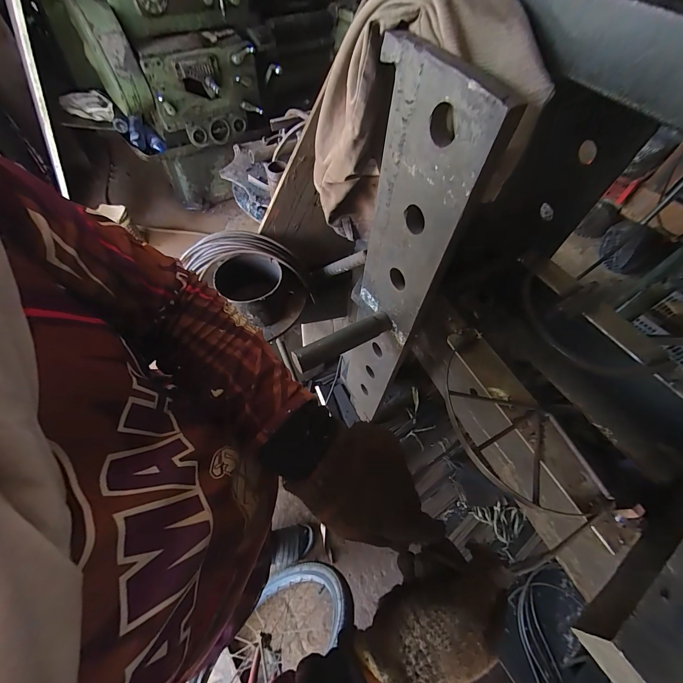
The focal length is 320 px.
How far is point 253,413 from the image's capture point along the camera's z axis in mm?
282

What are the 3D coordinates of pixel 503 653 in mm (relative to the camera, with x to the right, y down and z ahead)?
(363, 698, 713)

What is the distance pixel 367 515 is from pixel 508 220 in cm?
55.0

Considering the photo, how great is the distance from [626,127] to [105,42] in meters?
1.822

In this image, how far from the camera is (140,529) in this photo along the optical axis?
0.197 metres

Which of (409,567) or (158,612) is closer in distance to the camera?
(158,612)

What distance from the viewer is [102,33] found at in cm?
124.3

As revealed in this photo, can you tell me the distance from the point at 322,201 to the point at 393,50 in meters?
0.224

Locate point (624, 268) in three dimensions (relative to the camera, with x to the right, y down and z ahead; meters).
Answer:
(1.637, -0.425, 1.849)

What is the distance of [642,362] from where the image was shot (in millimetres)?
439

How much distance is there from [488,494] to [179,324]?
86.7cm

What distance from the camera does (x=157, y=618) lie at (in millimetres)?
182

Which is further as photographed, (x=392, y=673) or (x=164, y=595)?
(x=392, y=673)

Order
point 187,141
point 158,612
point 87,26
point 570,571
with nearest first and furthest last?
point 158,612, point 570,571, point 87,26, point 187,141

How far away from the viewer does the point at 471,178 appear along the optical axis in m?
0.262

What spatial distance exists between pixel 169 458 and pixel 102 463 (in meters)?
0.058

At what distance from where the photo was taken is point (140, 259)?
262 mm

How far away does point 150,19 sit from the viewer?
52.15 inches

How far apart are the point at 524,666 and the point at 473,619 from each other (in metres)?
0.719

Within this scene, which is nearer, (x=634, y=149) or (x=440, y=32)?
(x=440, y=32)

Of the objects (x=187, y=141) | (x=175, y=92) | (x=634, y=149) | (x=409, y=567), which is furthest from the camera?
(x=187, y=141)

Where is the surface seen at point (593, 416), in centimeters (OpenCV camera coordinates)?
(44.2, 13.2, 56.0)

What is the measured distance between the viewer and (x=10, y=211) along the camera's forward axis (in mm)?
186
